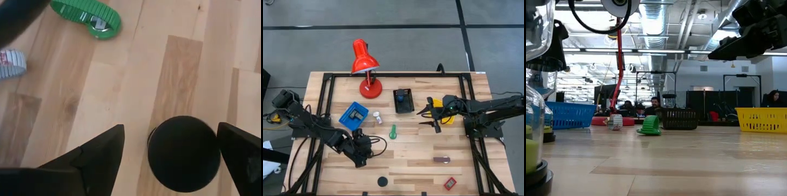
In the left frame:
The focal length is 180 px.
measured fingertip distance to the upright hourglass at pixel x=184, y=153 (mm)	15
